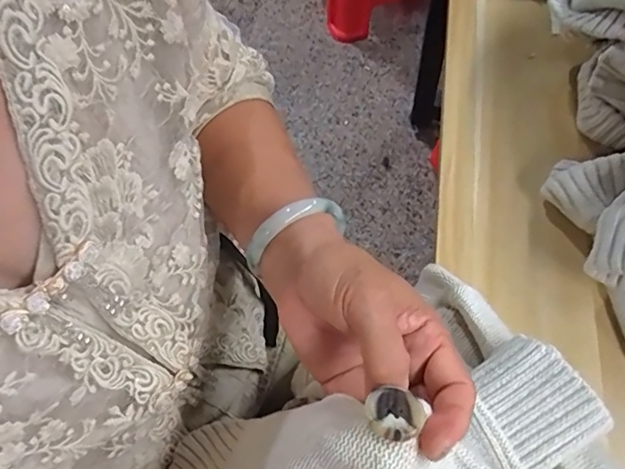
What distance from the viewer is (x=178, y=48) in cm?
27.3

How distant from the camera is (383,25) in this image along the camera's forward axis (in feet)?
4.958

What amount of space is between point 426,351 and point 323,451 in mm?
75

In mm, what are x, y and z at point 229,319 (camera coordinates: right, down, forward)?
(-67, 68, 409)

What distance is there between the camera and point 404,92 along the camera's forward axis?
1396mm

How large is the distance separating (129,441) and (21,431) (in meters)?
0.085

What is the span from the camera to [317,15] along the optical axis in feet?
5.198

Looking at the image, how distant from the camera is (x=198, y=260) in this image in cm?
34.4

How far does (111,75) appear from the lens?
0.242m

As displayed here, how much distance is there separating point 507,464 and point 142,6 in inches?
11.35

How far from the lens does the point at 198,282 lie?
0.344m

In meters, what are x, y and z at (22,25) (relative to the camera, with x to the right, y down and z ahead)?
(-0.117, -0.084, 0.208)

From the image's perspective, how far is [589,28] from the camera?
1.250ft

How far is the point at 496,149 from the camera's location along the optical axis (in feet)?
1.400

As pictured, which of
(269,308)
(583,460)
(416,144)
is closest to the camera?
(583,460)

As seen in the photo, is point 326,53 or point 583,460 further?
point 326,53

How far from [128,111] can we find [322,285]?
133mm

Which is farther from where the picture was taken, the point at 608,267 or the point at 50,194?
the point at 608,267

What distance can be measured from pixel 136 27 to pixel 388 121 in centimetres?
115.8

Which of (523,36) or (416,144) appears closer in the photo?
(523,36)

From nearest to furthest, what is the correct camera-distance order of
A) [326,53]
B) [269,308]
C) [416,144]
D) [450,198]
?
[450,198] → [269,308] → [416,144] → [326,53]

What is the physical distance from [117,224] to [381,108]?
1.195 metres

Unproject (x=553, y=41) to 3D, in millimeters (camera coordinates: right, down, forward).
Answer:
(219, -176, 472)
